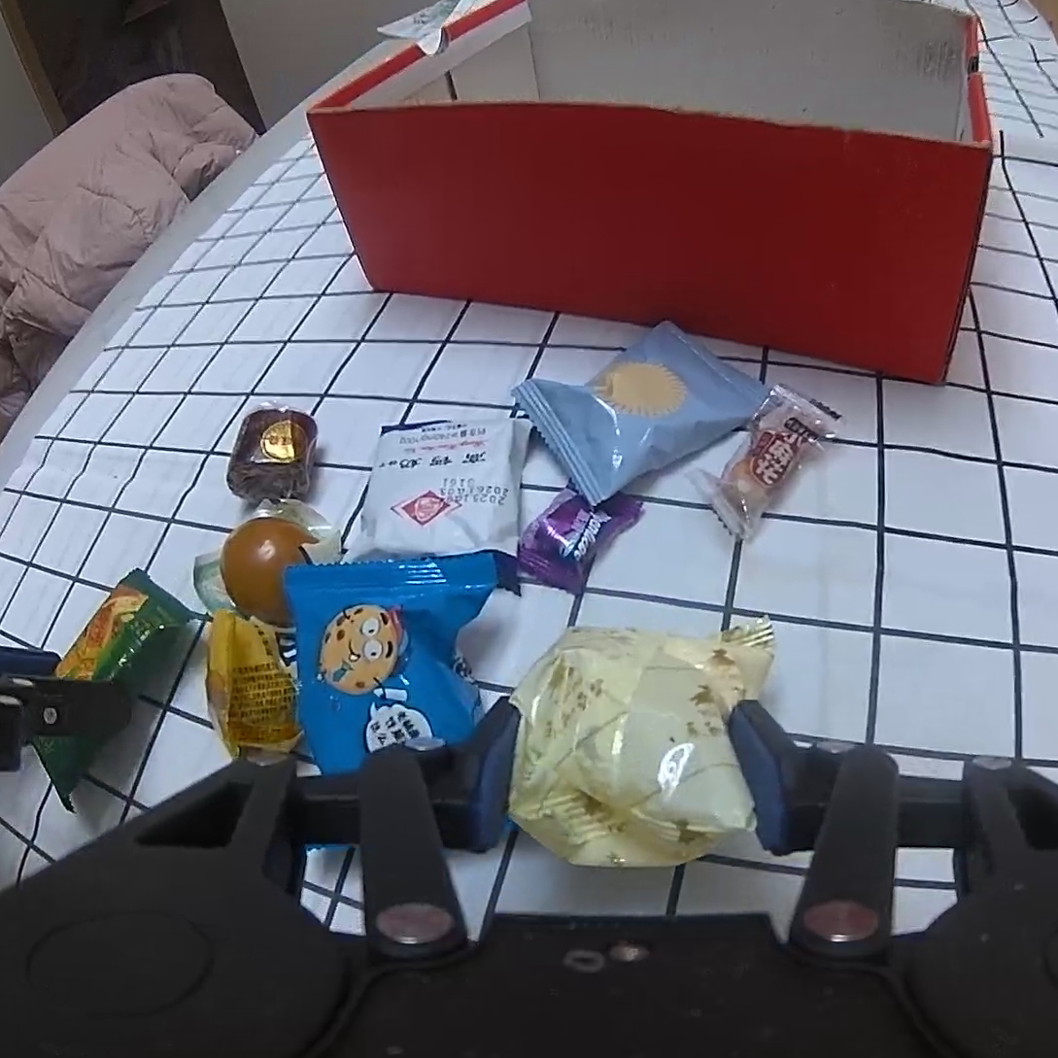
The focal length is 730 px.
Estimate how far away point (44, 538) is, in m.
0.278
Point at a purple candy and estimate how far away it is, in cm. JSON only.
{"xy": [578, 536], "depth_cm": 23.6}
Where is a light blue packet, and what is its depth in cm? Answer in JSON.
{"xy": [636, 410], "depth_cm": 25.1}
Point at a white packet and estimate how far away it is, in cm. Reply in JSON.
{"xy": [442, 491], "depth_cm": 24.2}
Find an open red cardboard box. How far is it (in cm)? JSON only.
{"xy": [665, 214], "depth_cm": 24.9}
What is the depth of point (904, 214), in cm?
21.1
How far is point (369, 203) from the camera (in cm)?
29.2
